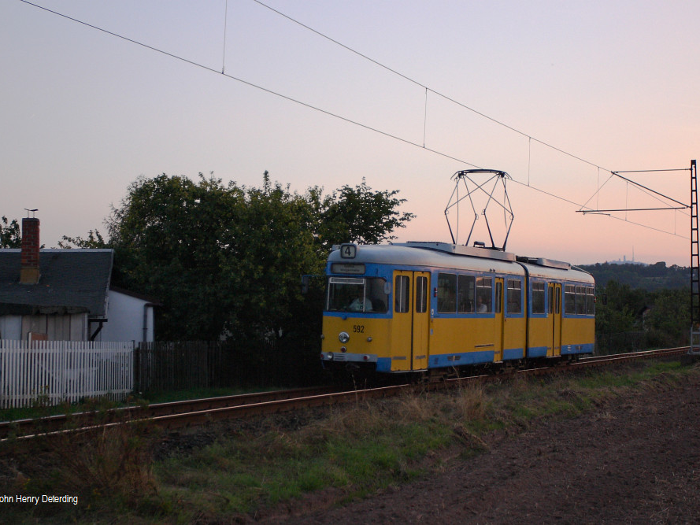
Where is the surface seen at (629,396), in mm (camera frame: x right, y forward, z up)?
(6664, 17911, -3191)

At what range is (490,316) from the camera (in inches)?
756

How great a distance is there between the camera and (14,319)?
18.9 meters

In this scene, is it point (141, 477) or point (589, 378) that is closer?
point (141, 477)

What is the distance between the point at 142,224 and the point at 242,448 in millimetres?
15622

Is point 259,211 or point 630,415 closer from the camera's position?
point 630,415

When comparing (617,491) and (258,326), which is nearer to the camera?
(617,491)

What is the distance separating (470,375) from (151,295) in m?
10.3

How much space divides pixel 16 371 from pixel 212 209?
7963 millimetres

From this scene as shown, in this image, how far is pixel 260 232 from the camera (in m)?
21.7

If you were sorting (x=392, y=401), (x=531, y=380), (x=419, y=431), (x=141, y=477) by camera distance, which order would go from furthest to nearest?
1. (x=531, y=380)
2. (x=392, y=401)
3. (x=419, y=431)
4. (x=141, y=477)

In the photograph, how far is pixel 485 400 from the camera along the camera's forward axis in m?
14.2

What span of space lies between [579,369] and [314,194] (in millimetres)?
13667

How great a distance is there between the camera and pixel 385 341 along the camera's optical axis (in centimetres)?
1580

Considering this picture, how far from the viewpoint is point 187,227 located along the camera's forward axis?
22.9 m

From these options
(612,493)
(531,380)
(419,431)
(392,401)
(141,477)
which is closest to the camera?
(141,477)

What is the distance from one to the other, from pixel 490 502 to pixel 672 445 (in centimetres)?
485

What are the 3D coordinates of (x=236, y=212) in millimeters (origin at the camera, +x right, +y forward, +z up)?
(-3384, 22443, 1481)

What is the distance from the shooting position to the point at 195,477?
8.42 metres

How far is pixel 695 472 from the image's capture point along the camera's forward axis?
970 cm

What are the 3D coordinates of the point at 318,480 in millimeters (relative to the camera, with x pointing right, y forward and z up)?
(-363, 8665, -2514)

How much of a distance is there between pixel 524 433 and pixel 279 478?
5.63 metres

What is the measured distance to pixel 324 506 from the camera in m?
8.18
